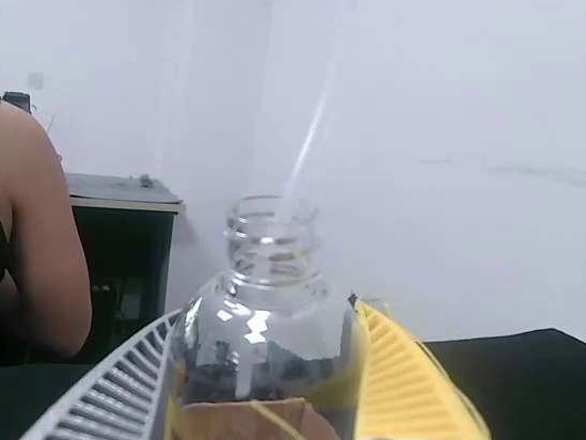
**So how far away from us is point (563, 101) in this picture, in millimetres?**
~769 mm

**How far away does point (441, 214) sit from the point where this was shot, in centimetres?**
~94.7 cm

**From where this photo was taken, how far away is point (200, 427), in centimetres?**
~9.9 cm

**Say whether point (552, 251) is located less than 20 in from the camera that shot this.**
No

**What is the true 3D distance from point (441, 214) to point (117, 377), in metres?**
~0.909 m

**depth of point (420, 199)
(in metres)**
~0.996 m

